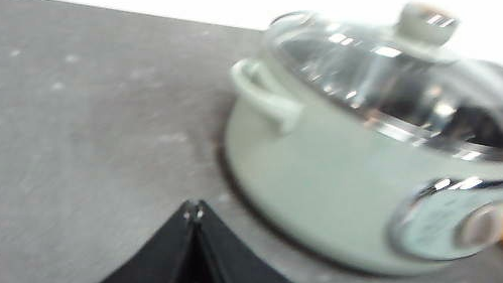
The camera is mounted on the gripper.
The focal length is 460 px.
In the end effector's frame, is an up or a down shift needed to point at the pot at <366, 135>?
Down
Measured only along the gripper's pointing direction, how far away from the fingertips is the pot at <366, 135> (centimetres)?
Around 17.3 centimetres
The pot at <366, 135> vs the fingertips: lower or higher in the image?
Higher
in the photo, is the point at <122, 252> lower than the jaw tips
Yes
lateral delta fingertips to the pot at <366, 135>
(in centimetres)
Right 11.7 centimetres
